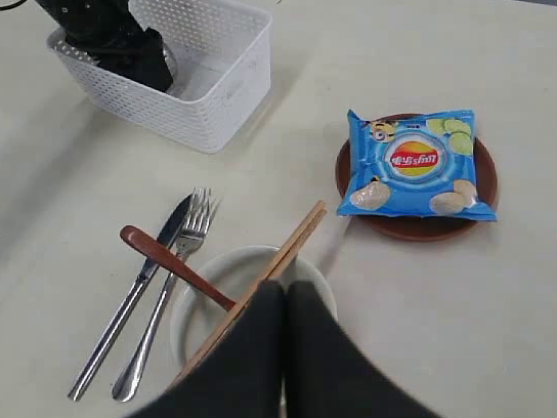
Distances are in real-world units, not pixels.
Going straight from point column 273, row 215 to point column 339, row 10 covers 32.4 cm.
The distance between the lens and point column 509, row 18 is 61.4 cm.
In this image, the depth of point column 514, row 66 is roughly 57.1 cm.
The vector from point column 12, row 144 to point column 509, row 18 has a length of 61.4 cm.
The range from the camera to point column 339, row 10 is 66.0 cm.
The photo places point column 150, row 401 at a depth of 41.8 cm.
